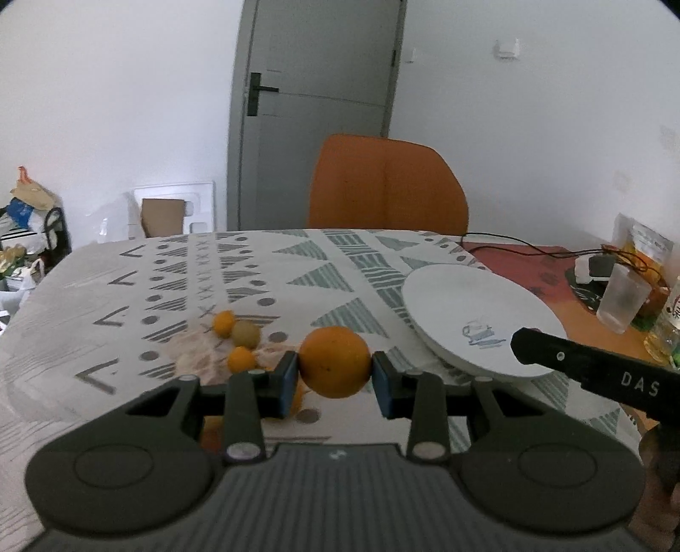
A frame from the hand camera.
* **the round white ceramic-looking plate at (459, 306) distance from viewpoint:** 372 mm
* **camera-nearest of the desk at (298, 272) and the patterned grey-white cloth tabletop at (128, 306):** the patterned grey-white cloth tabletop
* **nearer item, point (157, 141) vs the large orange at (335, 362):** the large orange at (335, 362)
* **depth margin point (334, 31) over point (112, 390):** 1072 mm
* **depth at point (296, 134):** 1528 mm
* **point (418, 114) depth:** 1388 mm
* **viewer distance to point (457, 139):** 1168 mm
